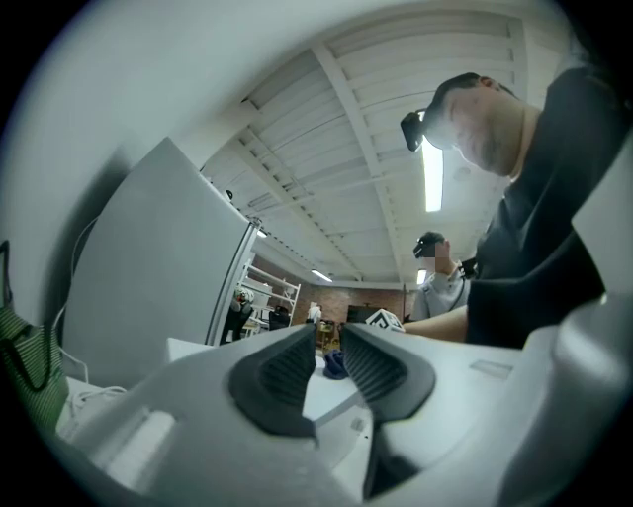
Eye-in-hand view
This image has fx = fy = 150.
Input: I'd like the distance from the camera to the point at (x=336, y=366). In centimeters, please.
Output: 32 cm
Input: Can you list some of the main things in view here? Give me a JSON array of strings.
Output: ["gripper fingers", "people wearing headgear", "green bag", "grey panel", "white cable", "shelving rack", "ceiling lights", "brick wall"]
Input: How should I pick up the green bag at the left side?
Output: Lift it by its dark handle.
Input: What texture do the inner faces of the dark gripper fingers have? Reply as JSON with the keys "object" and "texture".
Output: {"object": "gripper fingers", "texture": "ridged"}
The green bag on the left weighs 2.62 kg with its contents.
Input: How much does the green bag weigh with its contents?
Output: 2.62 kg
